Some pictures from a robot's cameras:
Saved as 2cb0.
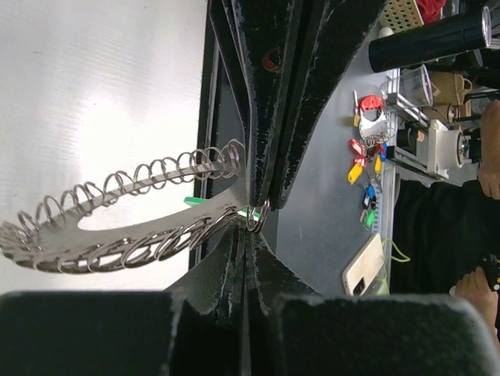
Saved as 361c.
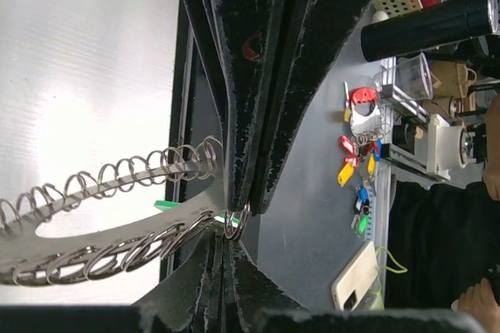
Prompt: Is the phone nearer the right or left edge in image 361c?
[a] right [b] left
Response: a

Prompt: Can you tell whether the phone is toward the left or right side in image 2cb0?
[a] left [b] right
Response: b

